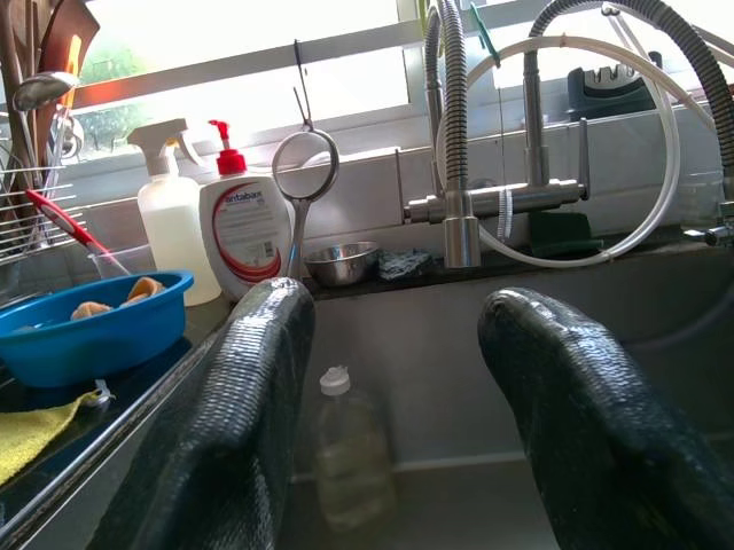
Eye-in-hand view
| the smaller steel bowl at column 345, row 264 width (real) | 3.0 inches. |
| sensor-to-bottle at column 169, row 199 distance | 19.7 inches. |
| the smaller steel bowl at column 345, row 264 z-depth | 19.1 inches. |
